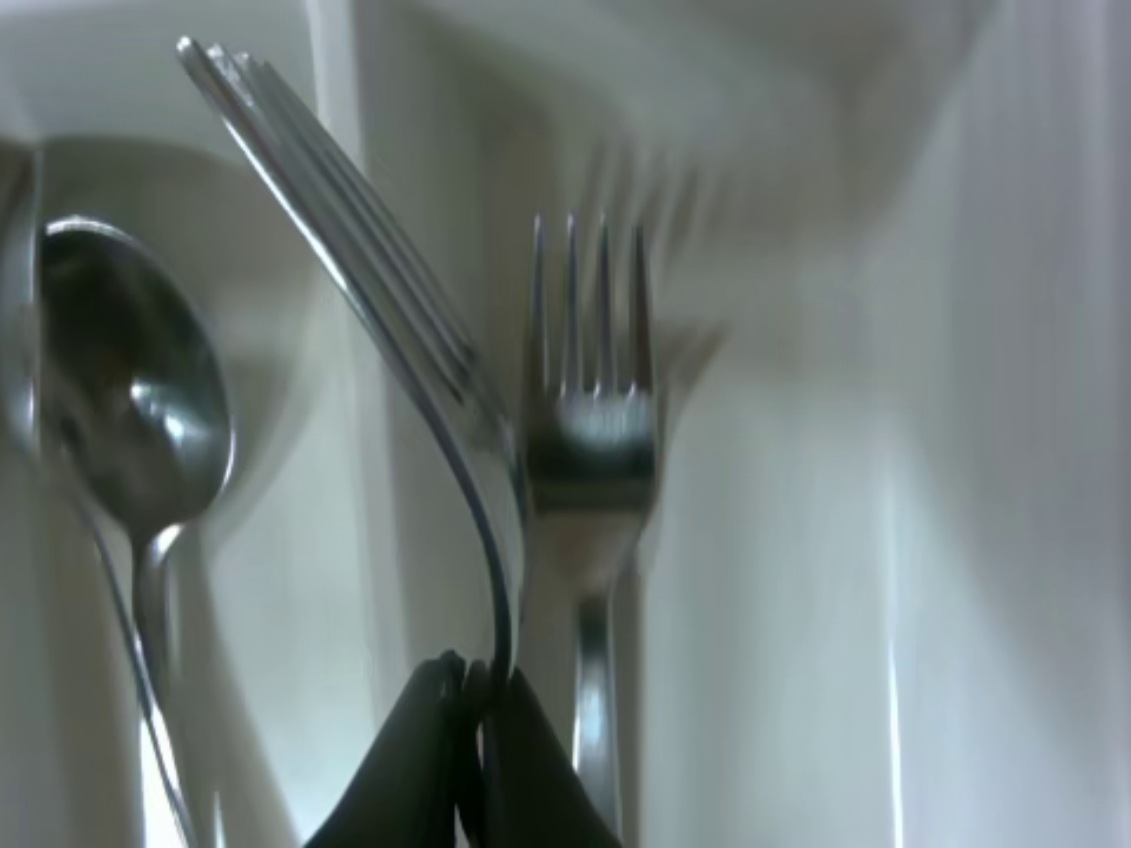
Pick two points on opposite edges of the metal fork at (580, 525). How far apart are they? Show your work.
Real span: about 2.2 cm
Edge pixels: (533, 525), (644, 525)
Span in the image = 644 - 533 = 111 px
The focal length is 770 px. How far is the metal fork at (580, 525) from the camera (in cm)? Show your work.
Depth = focal length * real span / span in the image = 770 * 2.2 / 111 = 15.3 cm
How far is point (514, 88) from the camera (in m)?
0.15
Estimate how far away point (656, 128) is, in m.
0.15
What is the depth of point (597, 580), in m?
0.16
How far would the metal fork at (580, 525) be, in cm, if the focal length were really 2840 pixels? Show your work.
Depth = focal length * real span / span in the image = 2840 * 2.2 / 111 = 56.3 cm
